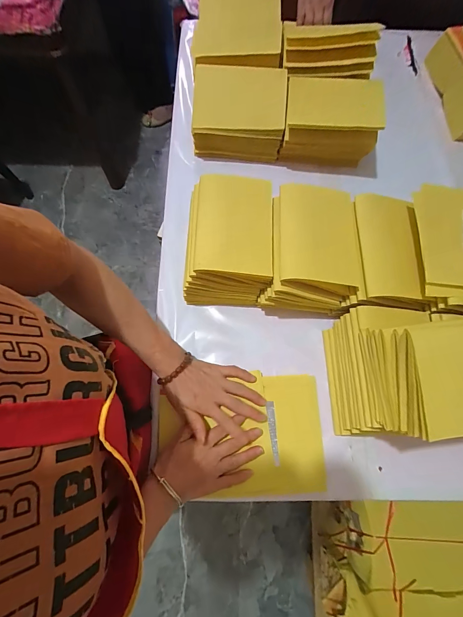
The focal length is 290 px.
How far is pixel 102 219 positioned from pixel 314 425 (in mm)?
1614

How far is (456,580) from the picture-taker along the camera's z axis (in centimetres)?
76.7

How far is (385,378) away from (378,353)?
0.031 m

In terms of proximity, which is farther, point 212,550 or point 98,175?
point 98,175

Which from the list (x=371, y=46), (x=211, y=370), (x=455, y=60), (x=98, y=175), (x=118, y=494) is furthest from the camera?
(x=98, y=175)

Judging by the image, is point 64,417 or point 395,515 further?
point 395,515

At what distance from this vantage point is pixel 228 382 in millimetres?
432

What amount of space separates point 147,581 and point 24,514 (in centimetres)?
134.3

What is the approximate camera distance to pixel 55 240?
282 millimetres

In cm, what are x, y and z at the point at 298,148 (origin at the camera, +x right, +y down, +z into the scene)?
(12.4, -29.3, 53.7)

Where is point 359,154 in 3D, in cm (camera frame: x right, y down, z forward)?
(23.6, -28.4, 54.0)

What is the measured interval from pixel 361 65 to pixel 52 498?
28.47 inches

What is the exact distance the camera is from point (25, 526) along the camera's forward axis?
0.155 metres

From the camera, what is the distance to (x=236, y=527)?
3.791 ft

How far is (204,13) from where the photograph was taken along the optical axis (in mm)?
652

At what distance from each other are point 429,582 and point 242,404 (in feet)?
2.760

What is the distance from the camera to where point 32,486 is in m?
0.163

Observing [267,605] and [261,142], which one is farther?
[267,605]

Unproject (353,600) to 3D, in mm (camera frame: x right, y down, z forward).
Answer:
(326, 783, 784)

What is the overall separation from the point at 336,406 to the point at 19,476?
15.64 inches

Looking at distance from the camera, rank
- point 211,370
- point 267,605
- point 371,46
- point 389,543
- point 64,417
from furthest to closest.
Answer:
1. point 267,605
2. point 389,543
3. point 371,46
4. point 211,370
5. point 64,417

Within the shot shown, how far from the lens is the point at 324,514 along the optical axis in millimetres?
1121

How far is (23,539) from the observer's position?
0.153 m
